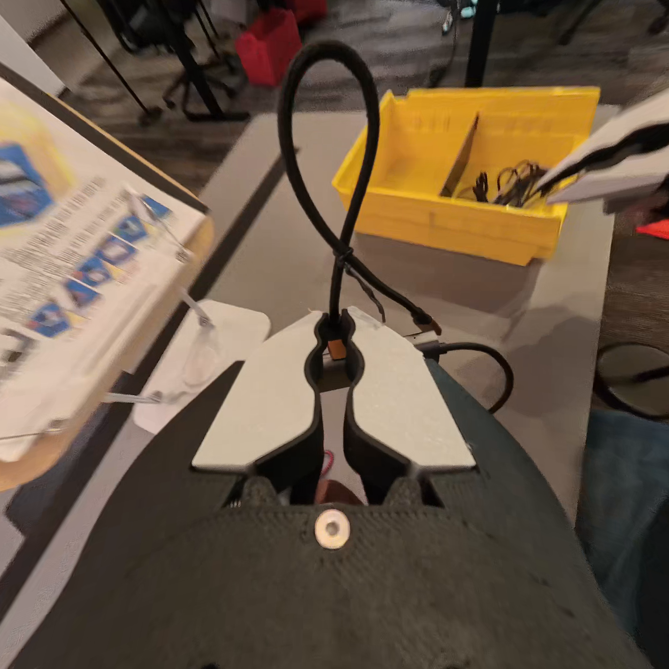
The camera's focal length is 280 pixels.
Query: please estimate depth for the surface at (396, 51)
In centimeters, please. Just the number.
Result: 198.4
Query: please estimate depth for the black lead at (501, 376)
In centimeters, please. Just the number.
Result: 33.8
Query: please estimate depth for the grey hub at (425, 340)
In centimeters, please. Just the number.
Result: 16.0
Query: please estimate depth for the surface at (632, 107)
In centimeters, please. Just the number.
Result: 20.9
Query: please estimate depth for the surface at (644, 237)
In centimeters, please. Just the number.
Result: 105.4
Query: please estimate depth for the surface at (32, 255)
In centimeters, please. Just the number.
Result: 25.6
